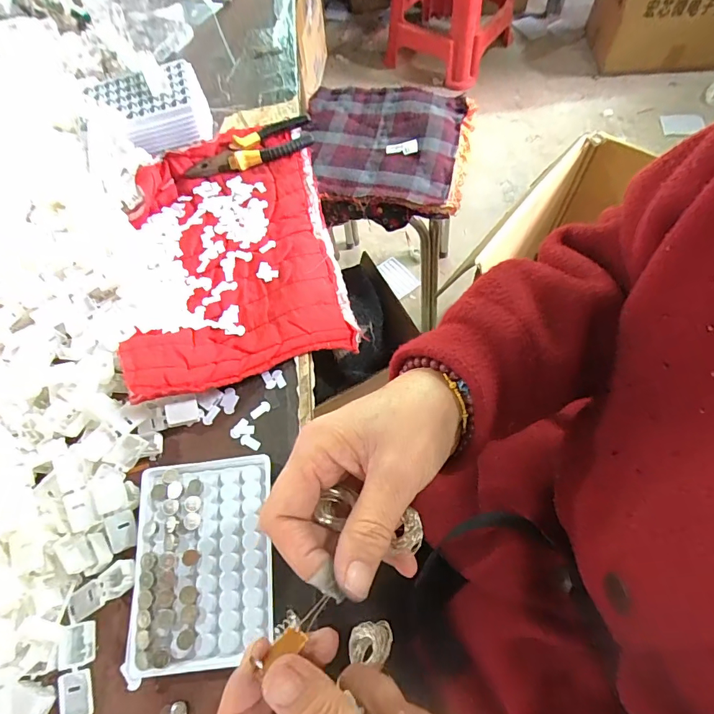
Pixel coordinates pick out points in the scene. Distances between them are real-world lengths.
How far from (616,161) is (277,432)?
805 mm

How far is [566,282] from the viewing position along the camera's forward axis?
10.37 inches

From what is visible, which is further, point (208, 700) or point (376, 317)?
point (376, 317)

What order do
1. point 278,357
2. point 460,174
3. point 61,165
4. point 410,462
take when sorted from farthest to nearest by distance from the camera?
point 460,174
point 61,165
point 278,357
point 410,462

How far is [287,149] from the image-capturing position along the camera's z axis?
1.598 feet

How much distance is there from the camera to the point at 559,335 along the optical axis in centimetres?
24.7

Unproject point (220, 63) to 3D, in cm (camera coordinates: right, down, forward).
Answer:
(-18.7, -40.4, 59.8)

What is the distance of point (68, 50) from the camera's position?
554mm

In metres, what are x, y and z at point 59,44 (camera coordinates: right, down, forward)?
(-0.383, -0.404, 0.562)

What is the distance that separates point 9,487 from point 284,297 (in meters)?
0.256

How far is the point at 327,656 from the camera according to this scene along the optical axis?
181 mm

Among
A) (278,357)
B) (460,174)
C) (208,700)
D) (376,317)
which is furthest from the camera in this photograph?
(376,317)

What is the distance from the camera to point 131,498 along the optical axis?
33.2 centimetres

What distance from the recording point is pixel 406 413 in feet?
0.695

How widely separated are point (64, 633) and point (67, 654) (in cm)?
1.3

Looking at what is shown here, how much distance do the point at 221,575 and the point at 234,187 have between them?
38.0cm

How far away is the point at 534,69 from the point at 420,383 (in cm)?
199.3

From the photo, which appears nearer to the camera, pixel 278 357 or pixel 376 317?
pixel 278 357

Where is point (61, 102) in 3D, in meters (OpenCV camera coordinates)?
(-0.330, -0.284, 0.487)

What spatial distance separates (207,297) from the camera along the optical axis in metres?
0.413

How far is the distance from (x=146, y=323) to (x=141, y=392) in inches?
3.32

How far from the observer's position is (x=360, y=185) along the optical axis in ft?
2.585

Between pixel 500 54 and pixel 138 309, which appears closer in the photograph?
pixel 138 309
